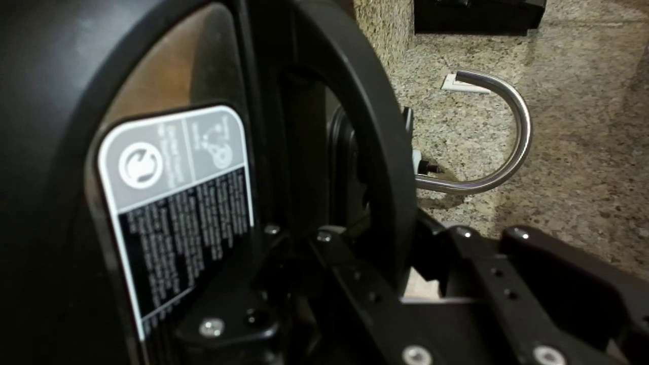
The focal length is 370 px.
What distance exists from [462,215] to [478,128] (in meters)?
0.247

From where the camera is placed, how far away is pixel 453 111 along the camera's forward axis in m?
0.863

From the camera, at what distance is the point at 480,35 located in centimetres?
107.6

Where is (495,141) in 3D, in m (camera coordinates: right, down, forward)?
(0.349, -0.087, 0.769)

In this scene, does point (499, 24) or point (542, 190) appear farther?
point (499, 24)

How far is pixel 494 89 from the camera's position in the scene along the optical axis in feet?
1.994

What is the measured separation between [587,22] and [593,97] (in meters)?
0.357

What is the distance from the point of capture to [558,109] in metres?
0.795

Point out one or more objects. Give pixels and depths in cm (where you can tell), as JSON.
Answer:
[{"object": "curved black handle", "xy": [383, 126]}, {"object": "curved metal spout", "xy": [519, 132], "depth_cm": 59.3}, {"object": "speckled stone wall", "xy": [582, 151], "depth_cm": 70.1}, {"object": "white plate", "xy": [463, 87]}, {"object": "grey-and-black label", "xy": [174, 213]}]

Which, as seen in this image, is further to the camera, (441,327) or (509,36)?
(509,36)

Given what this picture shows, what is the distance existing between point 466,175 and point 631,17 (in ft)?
2.383

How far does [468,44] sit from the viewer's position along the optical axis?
1.056m

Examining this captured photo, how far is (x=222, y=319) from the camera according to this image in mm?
91

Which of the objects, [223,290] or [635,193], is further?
[635,193]

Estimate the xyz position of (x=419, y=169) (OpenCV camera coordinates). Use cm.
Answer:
(17.7, -2.8, 71.3)

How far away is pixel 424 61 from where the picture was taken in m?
1.041

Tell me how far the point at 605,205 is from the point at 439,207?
0.260 metres

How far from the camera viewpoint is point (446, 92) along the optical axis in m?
0.921
